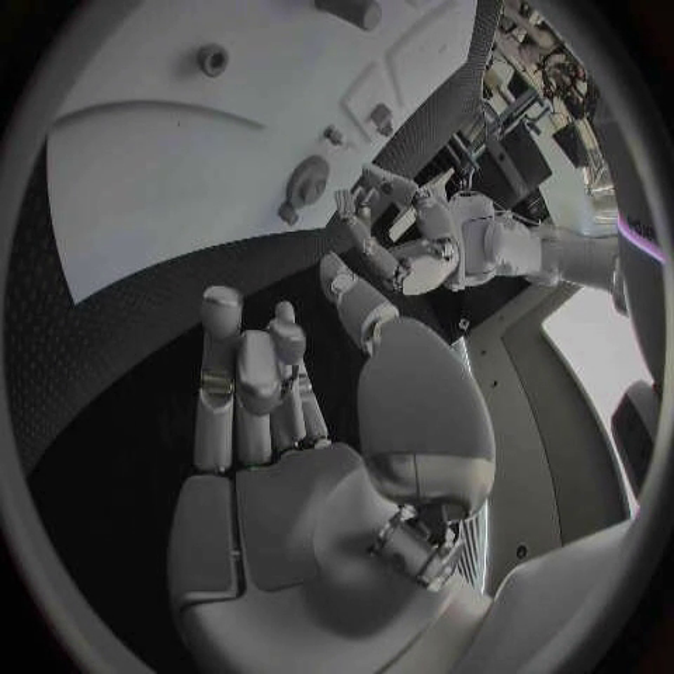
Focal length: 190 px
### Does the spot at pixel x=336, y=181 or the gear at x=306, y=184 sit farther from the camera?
The spot at pixel x=336, y=181

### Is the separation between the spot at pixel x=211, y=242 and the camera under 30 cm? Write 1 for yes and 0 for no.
1

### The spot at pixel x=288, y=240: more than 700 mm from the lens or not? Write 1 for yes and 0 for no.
0

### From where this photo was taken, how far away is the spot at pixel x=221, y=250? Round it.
19 cm

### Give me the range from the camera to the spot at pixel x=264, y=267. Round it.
31 cm

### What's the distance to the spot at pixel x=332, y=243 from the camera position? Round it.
52 cm

